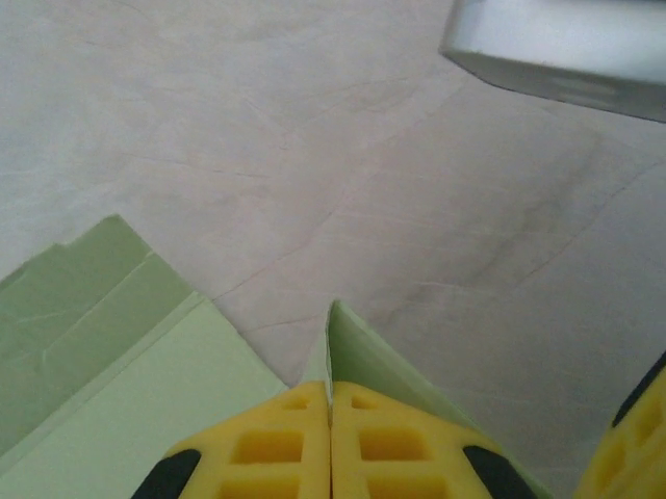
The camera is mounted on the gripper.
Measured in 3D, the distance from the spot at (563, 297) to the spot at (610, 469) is 7.0 cm.
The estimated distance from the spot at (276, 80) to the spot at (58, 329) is 13.3 cm.
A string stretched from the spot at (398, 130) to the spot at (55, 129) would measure 15.1 cm.
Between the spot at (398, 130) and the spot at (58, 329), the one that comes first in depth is the spot at (58, 329).
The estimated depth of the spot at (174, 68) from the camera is 19.3 cm.
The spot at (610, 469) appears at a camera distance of 7.7 cm.
